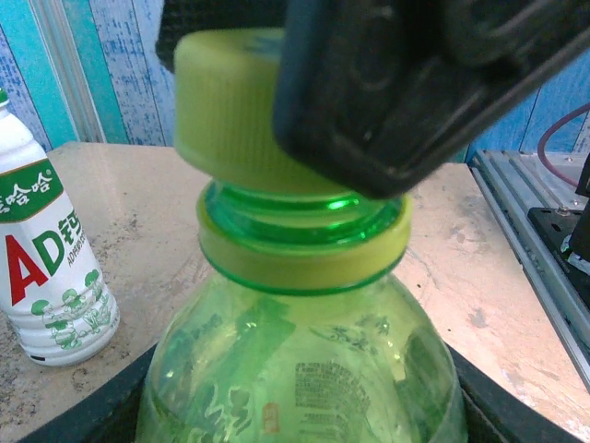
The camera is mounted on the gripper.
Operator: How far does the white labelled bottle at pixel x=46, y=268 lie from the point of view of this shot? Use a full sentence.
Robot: From the viewpoint of this photo, the white labelled bottle at pixel x=46, y=268 is 22.0 centimeters away.
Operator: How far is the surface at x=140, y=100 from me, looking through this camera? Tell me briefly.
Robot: The surface at x=140, y=100 sits 67.4 centimeters from the camera.
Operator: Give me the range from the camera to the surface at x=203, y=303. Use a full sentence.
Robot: From the viewpoint of this photo, the surface at x=203, y=303 is 7.3 centimeters away.
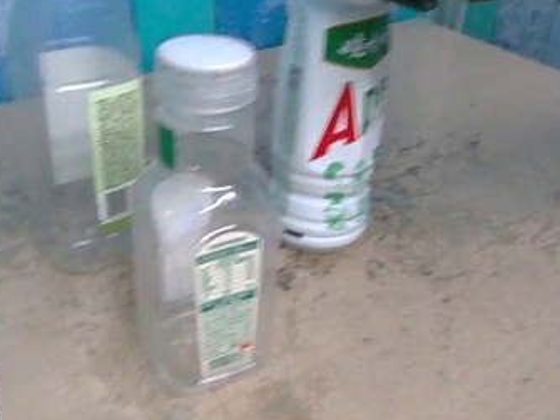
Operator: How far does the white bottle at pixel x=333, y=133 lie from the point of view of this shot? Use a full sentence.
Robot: From the viewpoint of this photo, the white bottle at pixel x=333, y=133 is 36.8 centimeters away.
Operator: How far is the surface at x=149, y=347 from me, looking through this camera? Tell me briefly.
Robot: The surface at x=149, y=347 sits 32.0 centimeters from the camera.
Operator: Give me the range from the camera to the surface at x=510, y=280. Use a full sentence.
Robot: From the viewpoint of this photo, the surface at x=510, y=280 is 40.6 centimeters away.
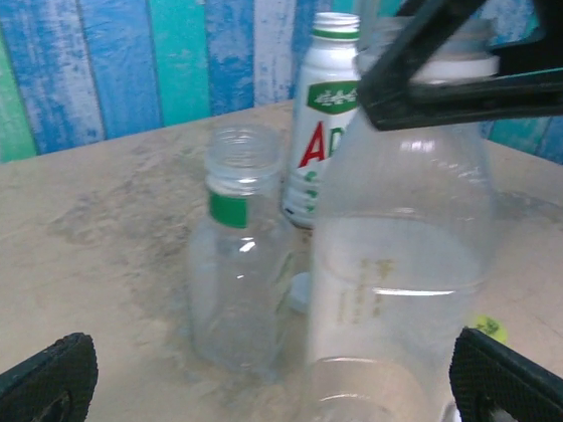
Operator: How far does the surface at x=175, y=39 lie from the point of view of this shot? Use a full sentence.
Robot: From the viewpoint of this photo, the surface at x=175, y=39 is 60.0 centimeters away.
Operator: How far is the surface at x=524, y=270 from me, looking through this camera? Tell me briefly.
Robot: The surface at x=524, y=270 sits 37.8 centimeters from the camera.
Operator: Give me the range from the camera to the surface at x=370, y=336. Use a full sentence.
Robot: From the viewpoint of this photo, the surface at x=370, y=336 is 15.4 centimeters away.
